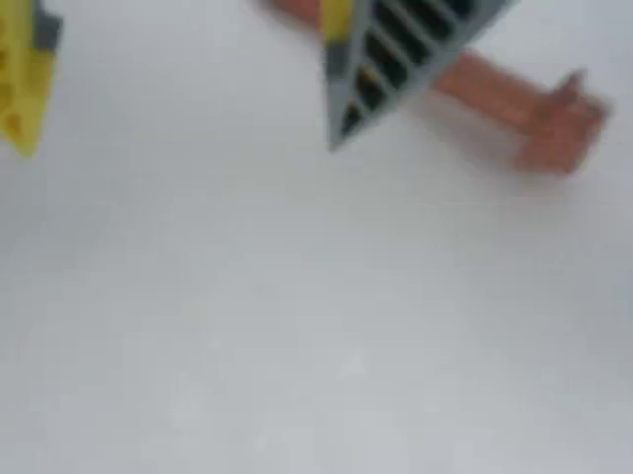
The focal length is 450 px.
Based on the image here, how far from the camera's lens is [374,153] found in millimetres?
154

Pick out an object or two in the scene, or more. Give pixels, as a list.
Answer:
- bolt (513,98)

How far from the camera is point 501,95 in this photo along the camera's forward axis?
13.1 cm

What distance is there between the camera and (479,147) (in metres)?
0.148

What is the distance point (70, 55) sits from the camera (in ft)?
0.498

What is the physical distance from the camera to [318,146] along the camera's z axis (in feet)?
0.510

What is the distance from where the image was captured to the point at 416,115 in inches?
5.73
